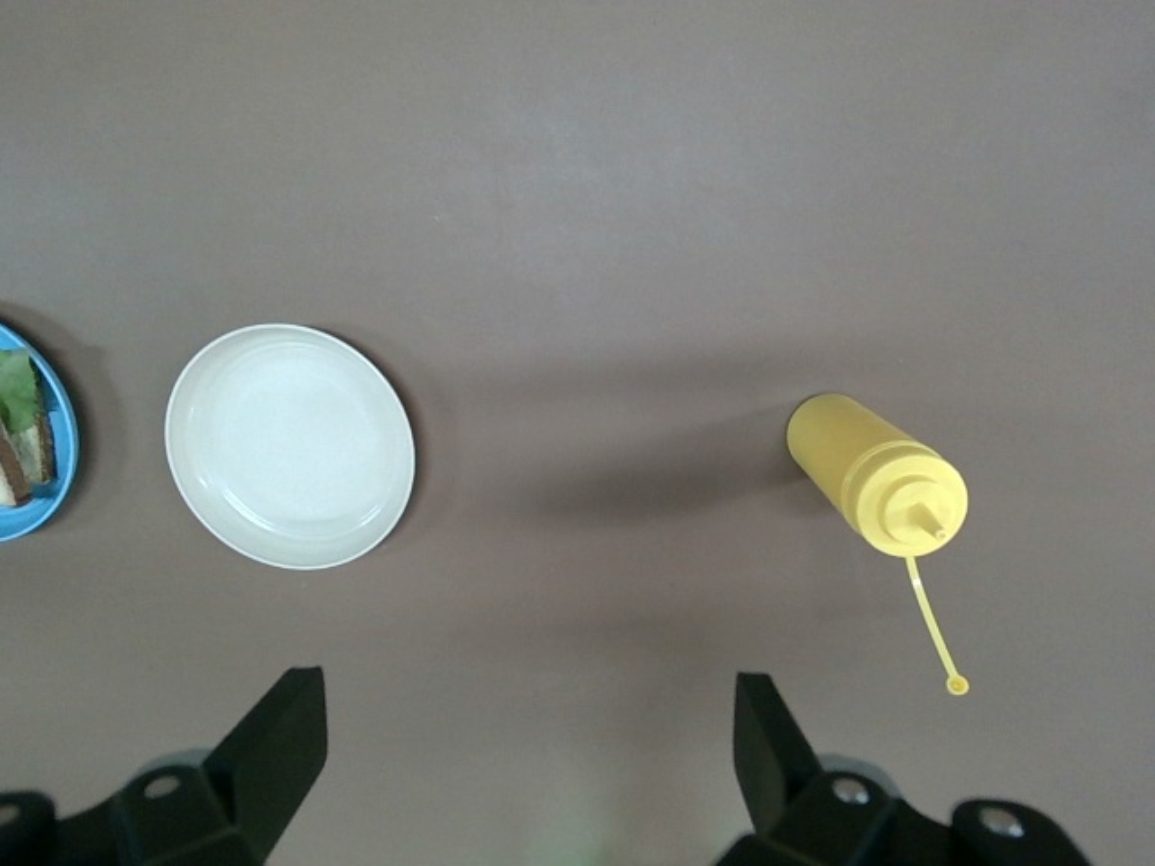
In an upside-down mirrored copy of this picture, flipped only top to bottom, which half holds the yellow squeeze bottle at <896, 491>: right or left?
Right.
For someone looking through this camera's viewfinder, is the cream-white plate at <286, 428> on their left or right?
Left.
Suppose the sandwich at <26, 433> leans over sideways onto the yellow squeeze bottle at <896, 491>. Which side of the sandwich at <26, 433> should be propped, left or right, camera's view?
Right.
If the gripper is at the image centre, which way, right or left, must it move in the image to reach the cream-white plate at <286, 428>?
Left.
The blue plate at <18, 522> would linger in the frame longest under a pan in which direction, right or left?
Left.
